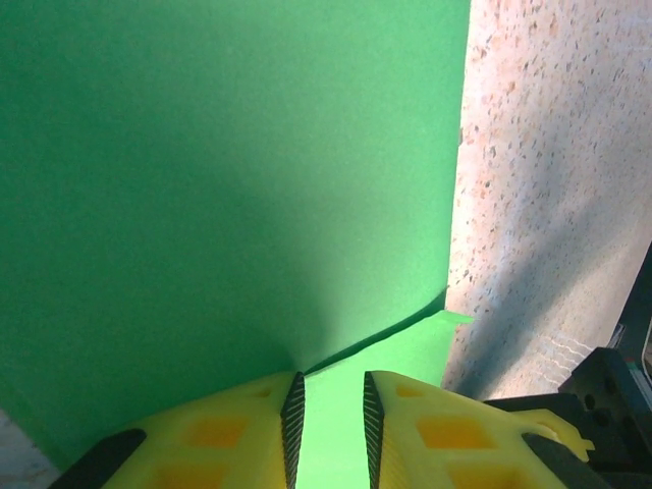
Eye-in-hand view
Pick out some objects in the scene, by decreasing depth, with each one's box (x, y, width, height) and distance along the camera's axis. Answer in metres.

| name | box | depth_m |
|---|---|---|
| green paper sheet | [297, 311, 174, 178] | 0.116 |
| green paper sheet | [0, 0, 469, 468] | 0.062 |

